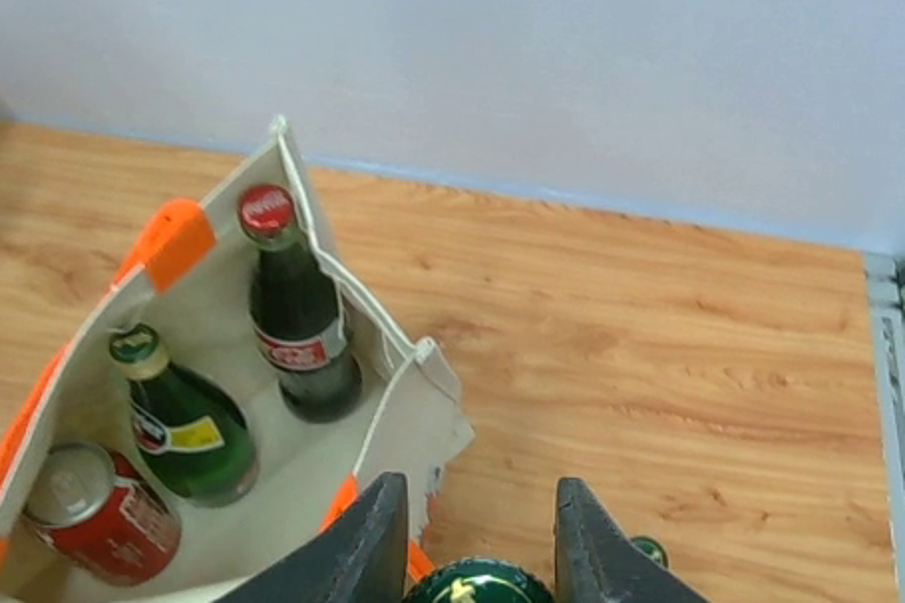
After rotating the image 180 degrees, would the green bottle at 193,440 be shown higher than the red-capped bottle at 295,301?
yes
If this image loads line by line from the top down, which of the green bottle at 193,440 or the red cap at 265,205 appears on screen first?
the red cap
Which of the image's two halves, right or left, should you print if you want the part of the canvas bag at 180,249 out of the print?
right
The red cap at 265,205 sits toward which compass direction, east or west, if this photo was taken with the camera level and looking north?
west
